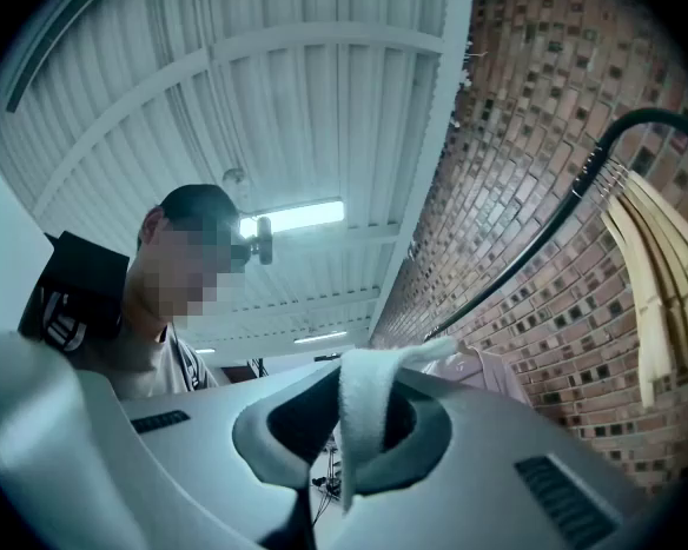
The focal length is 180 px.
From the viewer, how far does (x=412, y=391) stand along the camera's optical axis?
6.9 centimetres

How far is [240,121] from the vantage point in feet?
3.025

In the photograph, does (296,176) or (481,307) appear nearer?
(481,307)

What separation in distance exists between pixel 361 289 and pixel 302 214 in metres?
2.160

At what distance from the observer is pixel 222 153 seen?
3.486 ft

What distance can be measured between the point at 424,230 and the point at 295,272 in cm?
178.8

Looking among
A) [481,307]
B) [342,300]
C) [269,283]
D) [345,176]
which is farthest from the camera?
[342,300]

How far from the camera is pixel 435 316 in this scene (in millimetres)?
1328

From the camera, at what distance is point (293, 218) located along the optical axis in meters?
1.227

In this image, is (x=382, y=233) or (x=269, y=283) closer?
(x=382, y=233)

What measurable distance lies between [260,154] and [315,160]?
42.8 centimetres

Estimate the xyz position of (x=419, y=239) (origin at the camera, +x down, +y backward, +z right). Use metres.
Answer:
(-0.299, -1.423, 0.642)

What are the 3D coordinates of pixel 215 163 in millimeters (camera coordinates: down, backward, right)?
(-887, -1102, -1028)

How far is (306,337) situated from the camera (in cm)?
368.2

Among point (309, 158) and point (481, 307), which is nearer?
point (481, 307)

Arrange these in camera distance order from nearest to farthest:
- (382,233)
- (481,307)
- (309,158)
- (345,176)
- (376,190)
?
(481,307)
(309,158)
(345,176)
(376,190)
(382,233)

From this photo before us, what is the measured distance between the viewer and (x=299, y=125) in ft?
3.406

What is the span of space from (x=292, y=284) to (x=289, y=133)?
2050mm

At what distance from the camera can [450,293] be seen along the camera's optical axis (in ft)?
3.630

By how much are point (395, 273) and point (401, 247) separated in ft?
1.350

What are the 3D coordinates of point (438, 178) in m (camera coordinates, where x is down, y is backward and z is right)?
(-0.635, -1.002, 0.620)

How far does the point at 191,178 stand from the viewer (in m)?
1.137

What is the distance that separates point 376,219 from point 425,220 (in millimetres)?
720
